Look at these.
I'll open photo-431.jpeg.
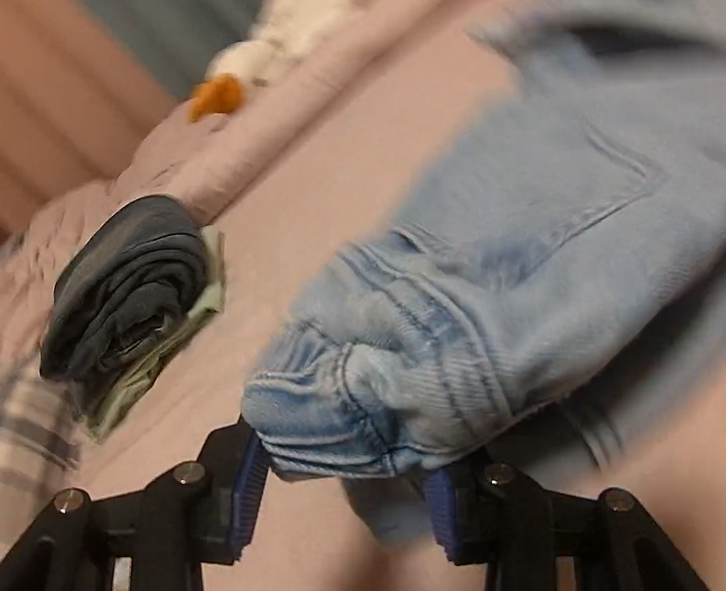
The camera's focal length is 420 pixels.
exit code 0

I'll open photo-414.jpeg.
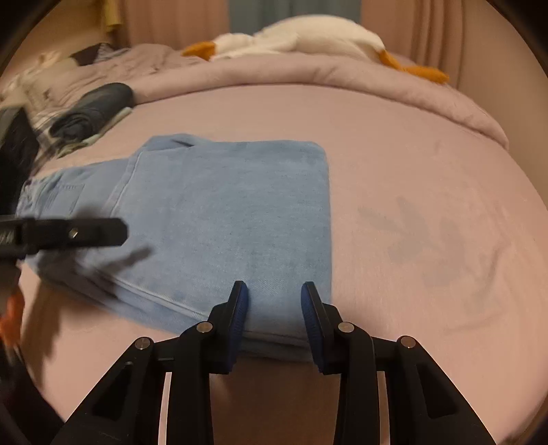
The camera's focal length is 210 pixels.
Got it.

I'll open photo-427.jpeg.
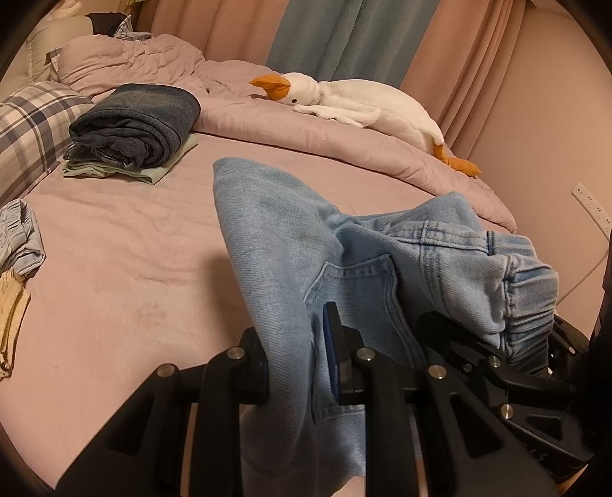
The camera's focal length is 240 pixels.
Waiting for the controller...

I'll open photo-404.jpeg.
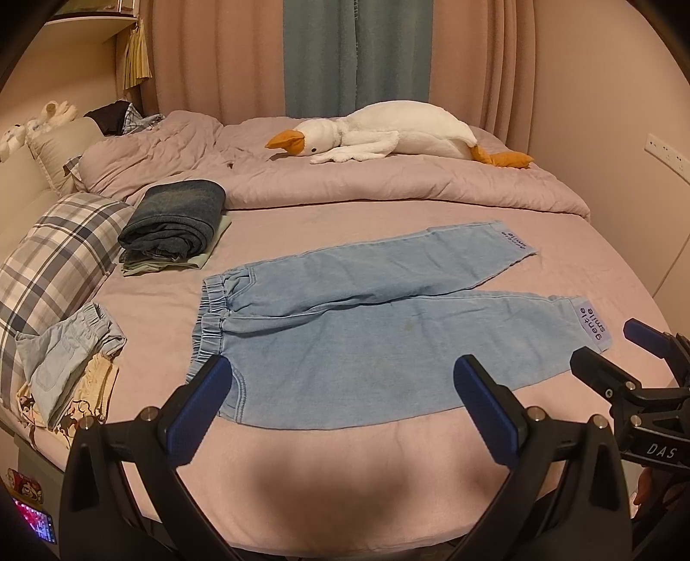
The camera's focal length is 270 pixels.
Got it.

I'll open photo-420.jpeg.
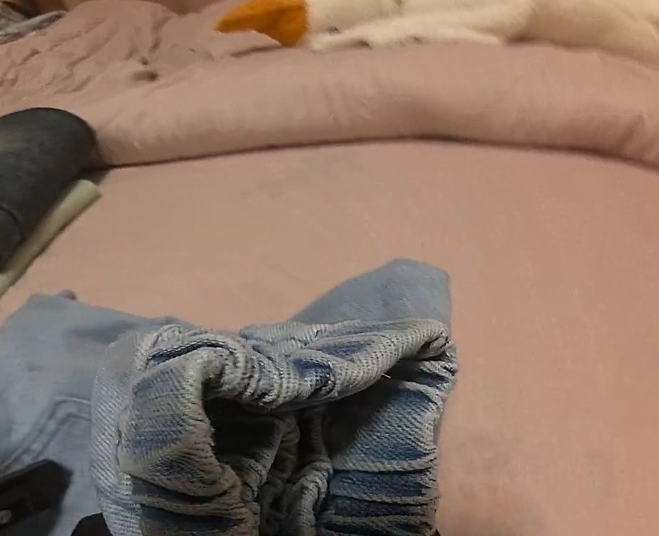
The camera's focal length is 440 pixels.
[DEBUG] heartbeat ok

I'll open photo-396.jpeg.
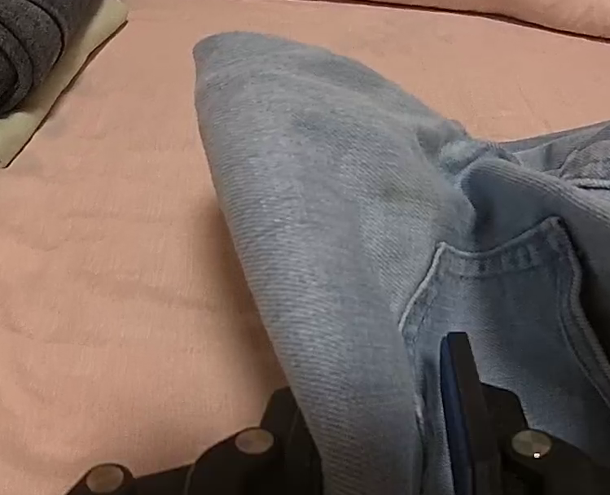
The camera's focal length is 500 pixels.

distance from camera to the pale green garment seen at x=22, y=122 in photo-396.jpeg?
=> about 0.254 m
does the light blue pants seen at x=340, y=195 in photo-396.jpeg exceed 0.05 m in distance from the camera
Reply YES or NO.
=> YES
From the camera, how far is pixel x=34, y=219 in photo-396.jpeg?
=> about 0.224 m
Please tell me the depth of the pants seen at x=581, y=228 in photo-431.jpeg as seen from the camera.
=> about 0.101 m
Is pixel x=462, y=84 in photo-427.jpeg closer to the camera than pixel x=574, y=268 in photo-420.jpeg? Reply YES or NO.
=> NO
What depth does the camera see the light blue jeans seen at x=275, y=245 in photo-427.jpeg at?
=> about 0.120 m
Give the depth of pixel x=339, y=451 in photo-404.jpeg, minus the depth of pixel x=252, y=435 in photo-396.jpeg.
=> 0.150 m
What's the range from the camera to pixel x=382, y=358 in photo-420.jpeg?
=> about 0.088 m
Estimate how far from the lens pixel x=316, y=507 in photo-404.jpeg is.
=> about 0.187 m
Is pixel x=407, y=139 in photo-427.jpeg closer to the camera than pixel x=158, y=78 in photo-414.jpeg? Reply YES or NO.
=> NO
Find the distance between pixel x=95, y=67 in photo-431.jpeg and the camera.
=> about 0.942 m
